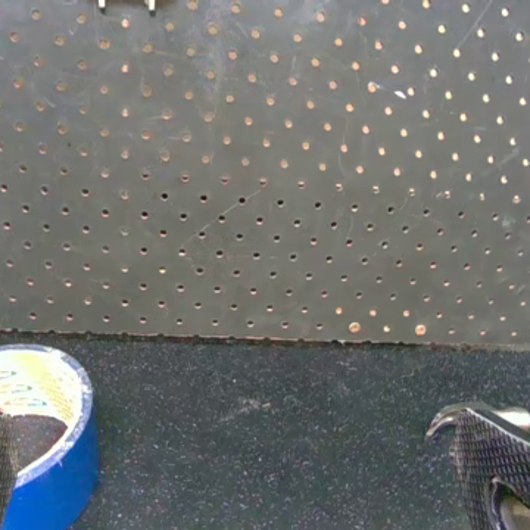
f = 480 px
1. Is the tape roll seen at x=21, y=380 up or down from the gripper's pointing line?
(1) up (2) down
2
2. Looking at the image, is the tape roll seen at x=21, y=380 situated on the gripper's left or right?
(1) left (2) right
1
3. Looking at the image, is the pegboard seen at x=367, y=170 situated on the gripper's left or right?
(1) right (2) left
1
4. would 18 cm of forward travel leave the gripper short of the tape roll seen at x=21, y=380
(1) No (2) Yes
1
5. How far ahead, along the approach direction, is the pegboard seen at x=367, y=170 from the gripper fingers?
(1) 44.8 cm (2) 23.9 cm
2
